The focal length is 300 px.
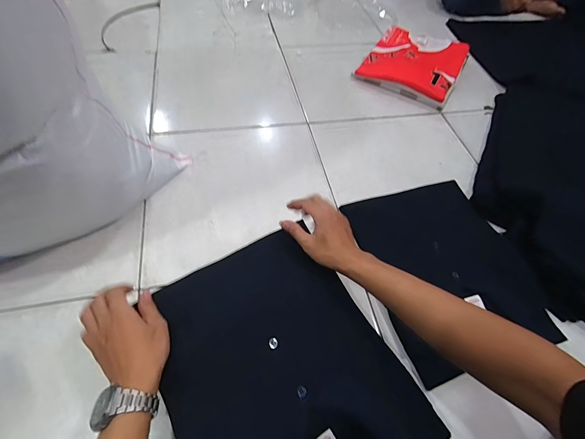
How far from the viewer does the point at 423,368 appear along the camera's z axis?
0.478 meters

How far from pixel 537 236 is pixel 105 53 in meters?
1.208

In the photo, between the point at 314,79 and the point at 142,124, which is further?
the point at 314,79

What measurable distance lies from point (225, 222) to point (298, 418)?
374mm

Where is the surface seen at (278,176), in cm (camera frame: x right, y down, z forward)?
(-3.1, -9.8, 67.8)

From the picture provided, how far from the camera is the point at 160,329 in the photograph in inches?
15.02

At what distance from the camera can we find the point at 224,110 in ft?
3.155

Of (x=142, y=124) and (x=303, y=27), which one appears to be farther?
(x=303, y=27)

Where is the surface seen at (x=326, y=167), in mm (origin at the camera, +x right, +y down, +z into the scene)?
(83, -124, 716)

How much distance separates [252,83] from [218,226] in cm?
58.2

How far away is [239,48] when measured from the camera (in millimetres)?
1024

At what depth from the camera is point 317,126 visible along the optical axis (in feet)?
2.591

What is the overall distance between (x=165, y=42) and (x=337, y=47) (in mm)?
568

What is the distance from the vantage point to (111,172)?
507mm

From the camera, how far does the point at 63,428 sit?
0.412 m

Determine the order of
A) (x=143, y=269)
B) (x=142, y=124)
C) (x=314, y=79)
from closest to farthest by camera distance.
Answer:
1. (x=143, y=269)
2. (x=142, y=124)
3. (x=314, y=79)

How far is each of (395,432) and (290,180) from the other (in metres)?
0.483

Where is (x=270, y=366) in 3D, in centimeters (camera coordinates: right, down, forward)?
(-2.9, 19.6, 39.7)

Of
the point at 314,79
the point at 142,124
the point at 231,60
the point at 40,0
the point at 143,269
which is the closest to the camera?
the point at 40,0

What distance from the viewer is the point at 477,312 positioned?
1.147 feet

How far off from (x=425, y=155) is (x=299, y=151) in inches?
12.66

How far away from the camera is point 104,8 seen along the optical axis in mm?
1103

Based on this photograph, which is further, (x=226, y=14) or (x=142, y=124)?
(x=226, y=14)
